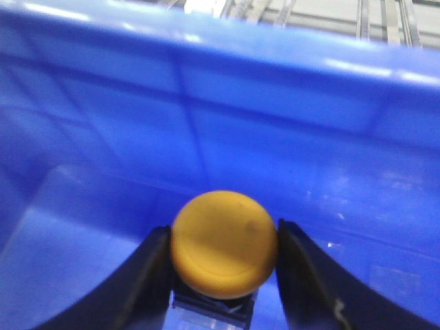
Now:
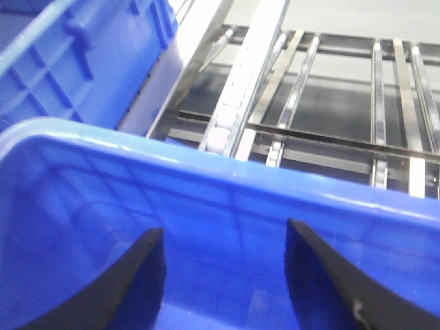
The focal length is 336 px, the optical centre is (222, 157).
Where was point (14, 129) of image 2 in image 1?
out of view
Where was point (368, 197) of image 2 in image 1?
[385, 55]
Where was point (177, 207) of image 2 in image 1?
[110, 106]
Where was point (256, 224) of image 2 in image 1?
[218, 123]
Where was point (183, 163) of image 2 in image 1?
[98, 12]
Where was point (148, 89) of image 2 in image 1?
out of view
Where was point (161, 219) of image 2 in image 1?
[97, 130]
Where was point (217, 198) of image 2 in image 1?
[160, 80]
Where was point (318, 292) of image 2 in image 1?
on the gripper
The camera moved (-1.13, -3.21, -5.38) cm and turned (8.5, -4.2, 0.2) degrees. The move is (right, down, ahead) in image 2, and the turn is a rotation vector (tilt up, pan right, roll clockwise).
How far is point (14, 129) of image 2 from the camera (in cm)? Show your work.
Match in image 1: out of view, so can't triangulate
Depth: about 19.1 cm
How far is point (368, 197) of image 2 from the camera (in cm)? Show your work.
Match in image 1: (385, 55)
Lens distortion: small
With the camera's turn undone = (385, 55) rotated by (-8.5, 4.2, -0.2) degrees = (410, 104)
Disparity in y = 104 - 197 = -93 px
Pixels from centre = 104 - 157 = -53 px
Depth = (focal length * move down - pixels from centre * move ahead) / disparity = (336 * (-3.21) - (-53) * (-5.38)) / (-93) = (-1078.56 - 285.14) / (-93) = -1363.7 / (-93) = 14.7 cm
